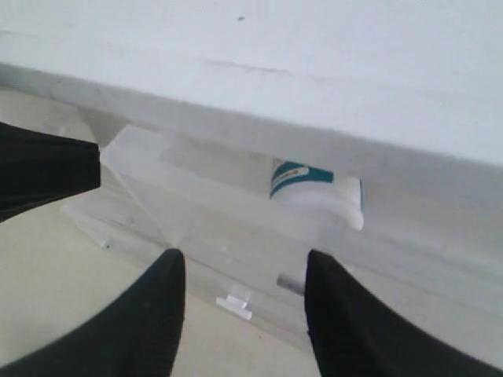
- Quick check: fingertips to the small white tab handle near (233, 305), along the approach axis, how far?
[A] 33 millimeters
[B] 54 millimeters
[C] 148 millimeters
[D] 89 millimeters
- C
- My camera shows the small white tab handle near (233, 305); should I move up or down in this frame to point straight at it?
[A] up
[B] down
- B
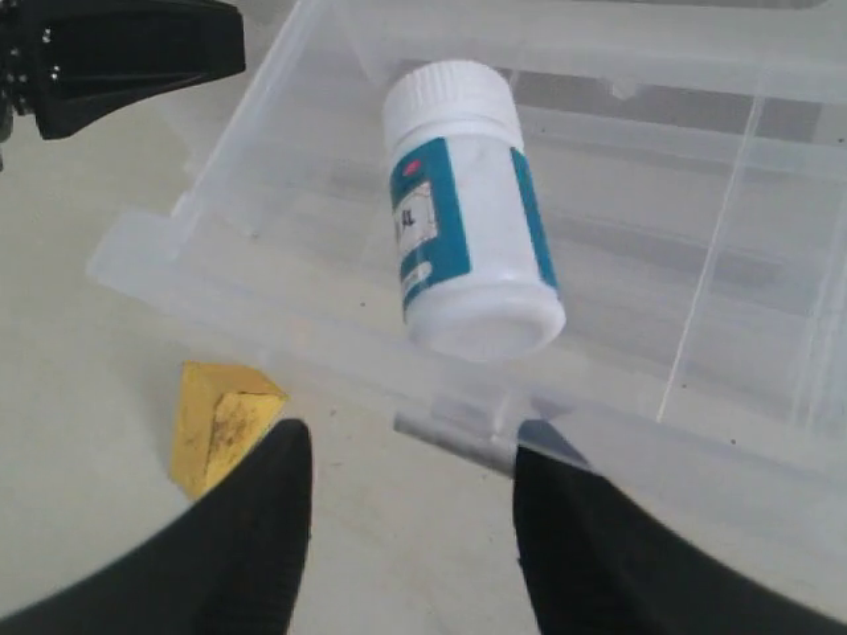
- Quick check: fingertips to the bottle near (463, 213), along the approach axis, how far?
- 6 millimeters.
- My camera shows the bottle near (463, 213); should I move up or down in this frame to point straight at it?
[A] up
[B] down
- A
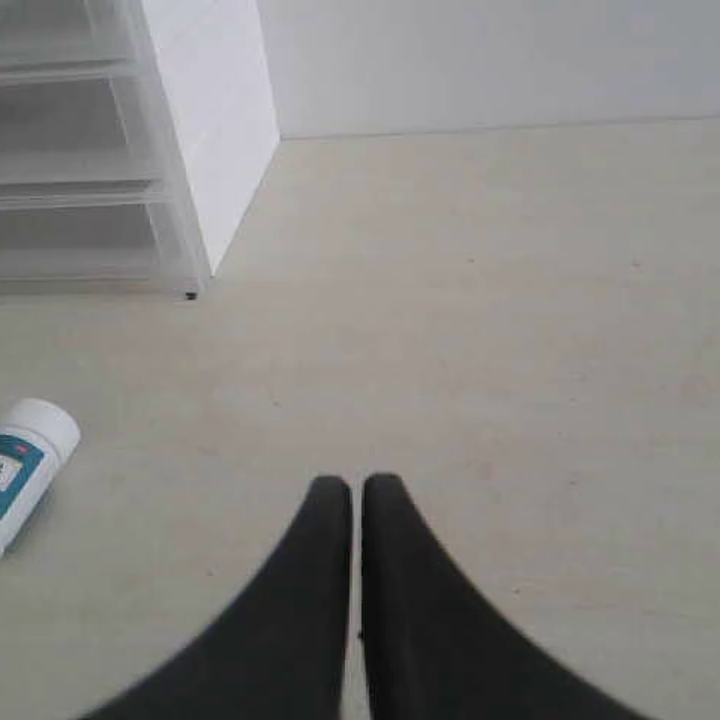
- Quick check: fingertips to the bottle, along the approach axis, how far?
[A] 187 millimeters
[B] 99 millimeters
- A
